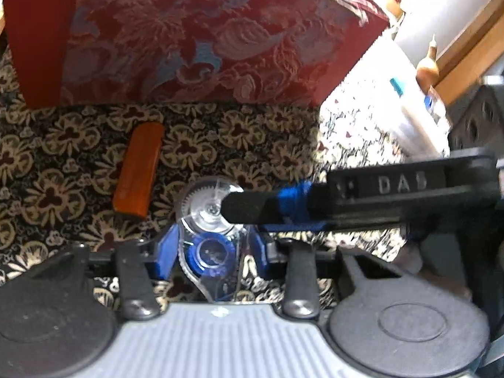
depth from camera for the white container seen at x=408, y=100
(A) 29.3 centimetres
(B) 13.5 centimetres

A

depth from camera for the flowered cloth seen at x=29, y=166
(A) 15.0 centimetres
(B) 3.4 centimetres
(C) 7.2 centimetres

A

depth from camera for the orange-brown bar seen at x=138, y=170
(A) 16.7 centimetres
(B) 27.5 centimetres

A

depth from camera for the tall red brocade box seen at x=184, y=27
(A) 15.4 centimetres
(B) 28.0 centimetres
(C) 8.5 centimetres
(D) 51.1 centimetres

A

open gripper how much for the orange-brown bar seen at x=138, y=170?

2.2 centimetres

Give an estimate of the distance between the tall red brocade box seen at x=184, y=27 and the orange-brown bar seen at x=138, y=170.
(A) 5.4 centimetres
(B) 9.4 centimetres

B

